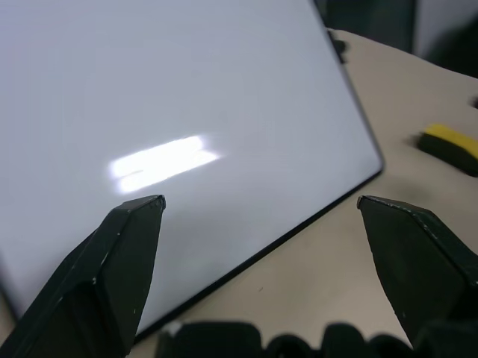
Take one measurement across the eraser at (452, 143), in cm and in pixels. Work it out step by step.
Physical size ≈ 3.3 cm
Edge pixels: (444, 160), (458, 133)
Size in pixels = √((458 - 444)² + (160 - 133)²) = 30 px
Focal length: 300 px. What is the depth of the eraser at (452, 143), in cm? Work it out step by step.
Depth = focal length · physical size / size in pixels = 300 · 3.3 / 30 = 33.0 cm
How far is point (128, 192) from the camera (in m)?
0.16
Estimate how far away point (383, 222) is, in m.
0.09
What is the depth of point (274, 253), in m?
0.20
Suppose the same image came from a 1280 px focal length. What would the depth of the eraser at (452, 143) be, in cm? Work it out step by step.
Depth = focal length · physical size / size in pixels = 1280 · 3.3 / 30 = 140.8 cm
